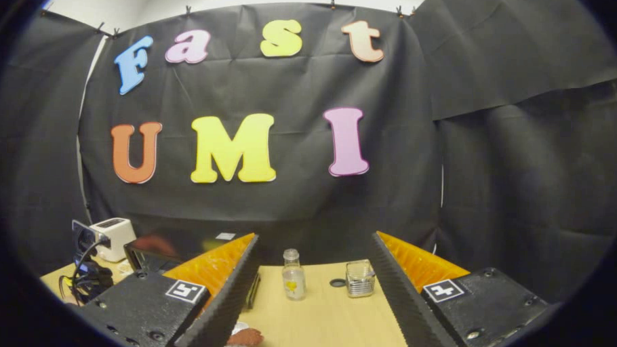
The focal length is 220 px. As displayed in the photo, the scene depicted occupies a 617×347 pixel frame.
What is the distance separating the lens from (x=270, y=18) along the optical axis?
32.30 inches

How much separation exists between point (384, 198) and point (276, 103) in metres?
0.623

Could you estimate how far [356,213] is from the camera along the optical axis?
0.838 meters

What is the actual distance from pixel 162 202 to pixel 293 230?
57.1cm

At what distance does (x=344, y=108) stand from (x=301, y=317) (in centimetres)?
84.0

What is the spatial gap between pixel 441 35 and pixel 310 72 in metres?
0.661

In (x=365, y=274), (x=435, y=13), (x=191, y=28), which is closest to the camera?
(x=365, y=274)

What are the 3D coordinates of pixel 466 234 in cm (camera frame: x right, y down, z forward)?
(59.9, 28.7, 64.5)

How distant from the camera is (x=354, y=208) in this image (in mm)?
837

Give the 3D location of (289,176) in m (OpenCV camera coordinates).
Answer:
(-0.073, 0.014, 0.825)

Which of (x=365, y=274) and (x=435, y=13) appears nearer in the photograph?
(x=365, y=274)

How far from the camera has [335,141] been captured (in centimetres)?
83.1

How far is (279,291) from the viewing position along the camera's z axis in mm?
578

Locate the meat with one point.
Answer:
[247, 337]

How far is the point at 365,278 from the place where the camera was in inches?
20.39

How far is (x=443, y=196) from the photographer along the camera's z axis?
801 mm

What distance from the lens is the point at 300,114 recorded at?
0.831m

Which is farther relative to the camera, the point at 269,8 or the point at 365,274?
the point at 269,8
